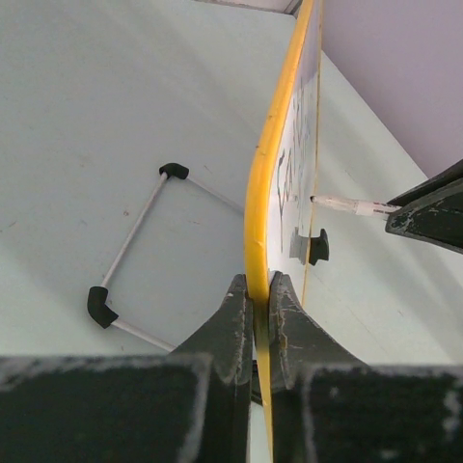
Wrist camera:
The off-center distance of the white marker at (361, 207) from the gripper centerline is 63 mm right.
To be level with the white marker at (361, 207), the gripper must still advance 109 mm.
